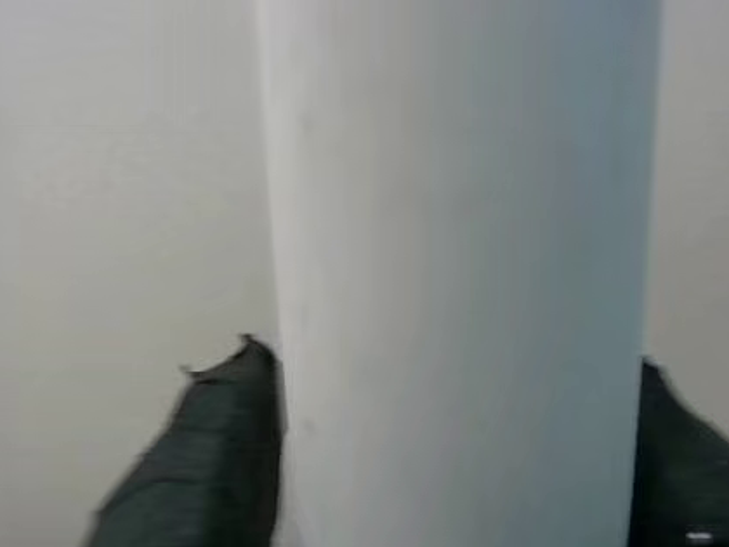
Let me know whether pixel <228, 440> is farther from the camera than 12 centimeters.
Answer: No
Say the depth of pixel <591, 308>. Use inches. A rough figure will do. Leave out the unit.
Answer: 2
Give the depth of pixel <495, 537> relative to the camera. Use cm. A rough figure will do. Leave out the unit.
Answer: 6
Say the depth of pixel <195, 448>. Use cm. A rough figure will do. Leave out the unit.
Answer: 7
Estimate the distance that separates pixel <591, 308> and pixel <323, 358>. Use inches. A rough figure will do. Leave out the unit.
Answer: 1
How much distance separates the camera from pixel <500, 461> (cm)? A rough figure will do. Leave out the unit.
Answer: 6
